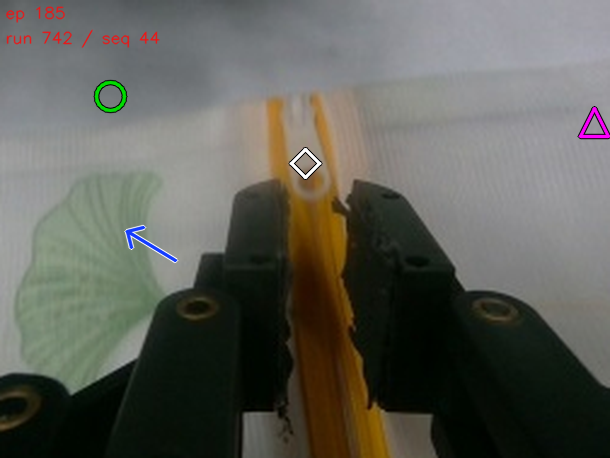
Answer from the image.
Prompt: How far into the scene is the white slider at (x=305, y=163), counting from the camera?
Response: about 11.7 cm

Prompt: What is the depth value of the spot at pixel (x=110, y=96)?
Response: about 13.5 cm

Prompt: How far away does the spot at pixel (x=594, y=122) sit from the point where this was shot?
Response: about 14.0 cm

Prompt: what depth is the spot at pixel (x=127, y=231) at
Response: about 12.0 cm

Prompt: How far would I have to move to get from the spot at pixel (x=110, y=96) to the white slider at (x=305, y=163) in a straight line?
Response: about 5.9 cm

